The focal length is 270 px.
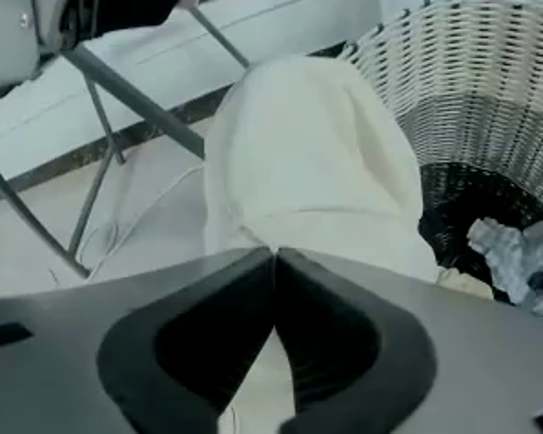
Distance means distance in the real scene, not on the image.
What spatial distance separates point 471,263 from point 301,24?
2.409ft

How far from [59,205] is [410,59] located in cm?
114.2

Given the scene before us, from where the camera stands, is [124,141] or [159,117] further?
[124,141]

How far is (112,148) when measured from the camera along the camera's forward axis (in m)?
0.834

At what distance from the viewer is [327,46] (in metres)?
0.732

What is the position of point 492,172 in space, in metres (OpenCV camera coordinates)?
(0.362, -0.046, 0.382)

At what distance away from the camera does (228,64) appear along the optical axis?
0.741 meters

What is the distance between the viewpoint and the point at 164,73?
73.2cm

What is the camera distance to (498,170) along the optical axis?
36.9 centimetres

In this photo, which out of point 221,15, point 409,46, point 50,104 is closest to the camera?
point 409,46

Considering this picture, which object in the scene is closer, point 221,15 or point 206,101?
point 221,15

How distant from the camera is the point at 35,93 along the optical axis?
69.6 cm

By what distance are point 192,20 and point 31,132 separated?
2.470ft

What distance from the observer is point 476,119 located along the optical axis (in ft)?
1.075

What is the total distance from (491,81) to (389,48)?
164mm

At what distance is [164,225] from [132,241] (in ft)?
0.354

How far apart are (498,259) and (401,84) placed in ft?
1.121

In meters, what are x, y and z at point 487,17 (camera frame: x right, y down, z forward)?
(0.257, -0.206, 0.208)

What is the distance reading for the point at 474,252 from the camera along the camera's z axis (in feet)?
1.456

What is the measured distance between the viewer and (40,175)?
0.966m

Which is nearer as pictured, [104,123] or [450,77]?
[450,77]

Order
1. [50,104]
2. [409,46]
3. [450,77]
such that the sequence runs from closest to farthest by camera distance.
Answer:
1. [409,46]
2. [450,77]
3. [50,104]

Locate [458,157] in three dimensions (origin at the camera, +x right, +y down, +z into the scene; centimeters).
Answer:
(30.8, -7.7, 39.8)
